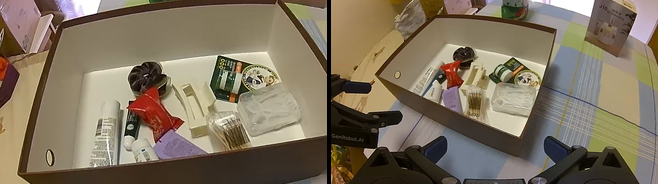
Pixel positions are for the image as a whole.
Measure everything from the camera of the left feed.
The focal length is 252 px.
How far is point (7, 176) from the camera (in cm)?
65.2
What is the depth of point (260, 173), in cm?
24.7
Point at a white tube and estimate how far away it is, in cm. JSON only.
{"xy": [106, 134], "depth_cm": 33.3}
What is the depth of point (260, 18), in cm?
35.7
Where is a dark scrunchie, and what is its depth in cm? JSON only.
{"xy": [145, 77], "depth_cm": 36.4}
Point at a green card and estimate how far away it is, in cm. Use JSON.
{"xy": [232, 77], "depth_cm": 35.4}
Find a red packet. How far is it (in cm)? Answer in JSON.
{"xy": [157, 114], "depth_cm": 33.2}
